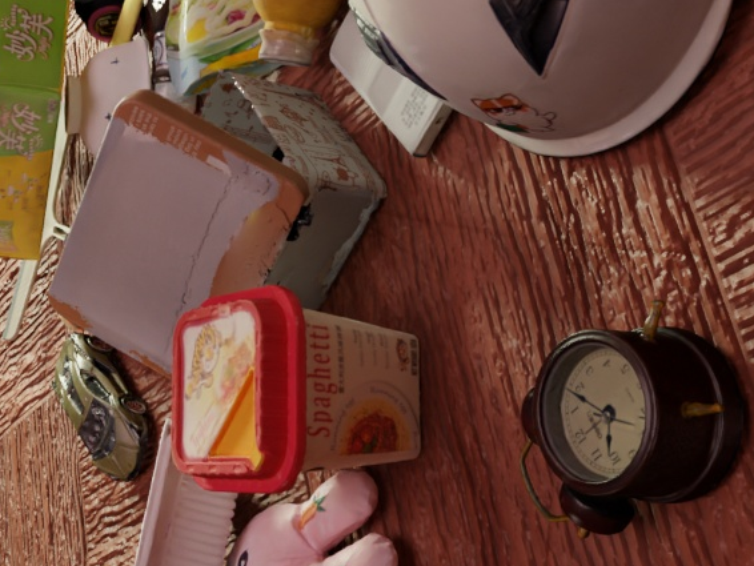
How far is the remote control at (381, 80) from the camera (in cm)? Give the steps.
Edge pixels: (334, 35), (437, 136)
Real size across the view ≈ 9.1 cm
Apparent size = √((437 - 334)² + (136 - 35)²) = 144 px
Focal length ≈ 1220 px
Distance = focal length · real size / apparent size = 1220 · 9.1 / 144 = 77.1 cm
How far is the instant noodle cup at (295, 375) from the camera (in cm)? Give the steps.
Edge pixels: (171, 385), (420, 386)
Real size across the view ≈ 14.8 cm
Apparent size = √((420 - 171)² + (386 - 385)²) = 249 px
Distance = focal length · real size / apparent size = 1220 · 14.8 / 249 = 72.5 cm
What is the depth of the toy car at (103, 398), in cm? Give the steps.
Edge pixels: (64, 339), (142, 471)
Real size across the view ≈ 13.1 cm
Apparent size = √((142 - 64)² + (471 - 339)²) = 153 px
Distance = focal length · real size / apparent size = 1220 · 13.1 / 153 = 104.5 cm
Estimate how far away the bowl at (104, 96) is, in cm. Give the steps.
Edge pixels: (146, 41), (71, 133)
Real size across the view ≈ 10.1 cm
Apparent size = √((146 - 71)² + (133 - 41)²) = 119 px
Distance = focal length · real size / apparent size = 1220 · 10.1 / 119 = 103.5 cm
